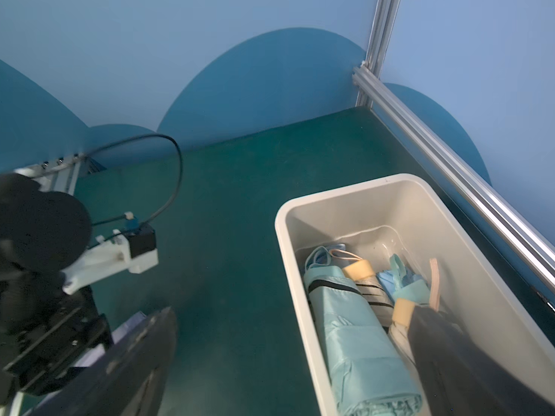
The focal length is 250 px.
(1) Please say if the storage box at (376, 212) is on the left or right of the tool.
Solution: right
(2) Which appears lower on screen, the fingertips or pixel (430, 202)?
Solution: the fingertips
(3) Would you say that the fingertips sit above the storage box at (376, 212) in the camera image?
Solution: no
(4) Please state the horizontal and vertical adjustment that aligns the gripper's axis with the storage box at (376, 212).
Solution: right 12.8cm and down 11.2cm
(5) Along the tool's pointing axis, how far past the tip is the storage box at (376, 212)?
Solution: ~25.6cm
